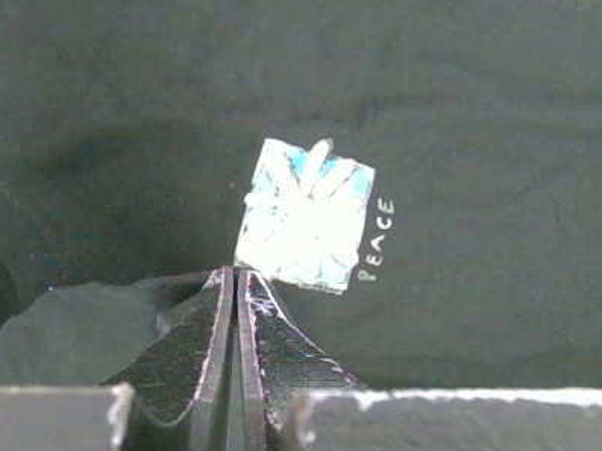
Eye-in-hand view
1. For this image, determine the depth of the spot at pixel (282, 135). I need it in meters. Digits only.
0.325
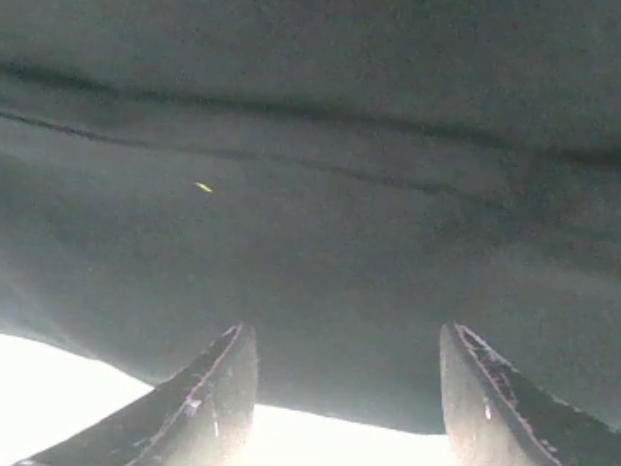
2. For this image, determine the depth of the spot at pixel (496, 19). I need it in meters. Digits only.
0.167
